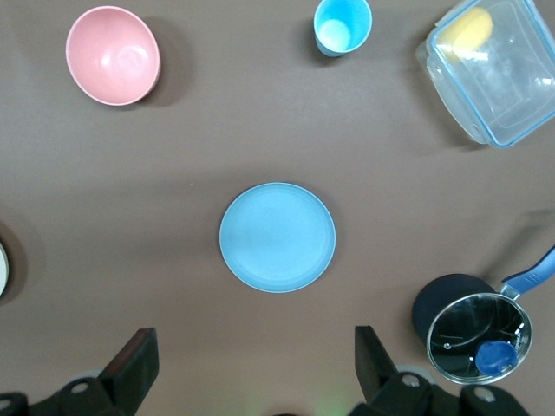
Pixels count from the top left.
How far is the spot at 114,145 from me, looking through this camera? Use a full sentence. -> Seen from the camera, the spot at 114,145 lies at a depth of 58.0 centimetres.
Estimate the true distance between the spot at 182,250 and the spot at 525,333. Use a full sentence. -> The spot at 182,250 and the spot at 525,333 sit about 61.5 centimetres from each other.
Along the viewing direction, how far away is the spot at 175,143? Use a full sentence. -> Looking through the camera, the spot at 175,143 is about 57.8 centimetres away.
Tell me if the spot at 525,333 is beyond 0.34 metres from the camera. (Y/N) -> Y
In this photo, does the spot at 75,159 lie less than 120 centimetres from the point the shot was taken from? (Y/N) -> Y
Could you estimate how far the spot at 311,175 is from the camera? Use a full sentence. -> From the viewpoint of this photo, the spot at 311,175 is 58.7 centimetres away.
